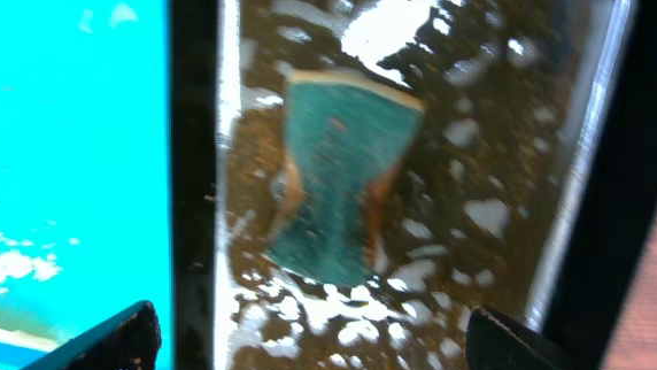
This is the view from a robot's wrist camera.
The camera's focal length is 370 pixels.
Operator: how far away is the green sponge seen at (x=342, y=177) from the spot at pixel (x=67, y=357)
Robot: approx 0.115 metres
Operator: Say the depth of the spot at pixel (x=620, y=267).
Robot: Approximately 0.180 metres.
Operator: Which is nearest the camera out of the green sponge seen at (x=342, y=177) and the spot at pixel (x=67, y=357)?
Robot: Going with the spot at pixel (x=67, y=357).
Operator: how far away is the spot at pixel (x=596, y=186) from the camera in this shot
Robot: Close to 0.172 metres.
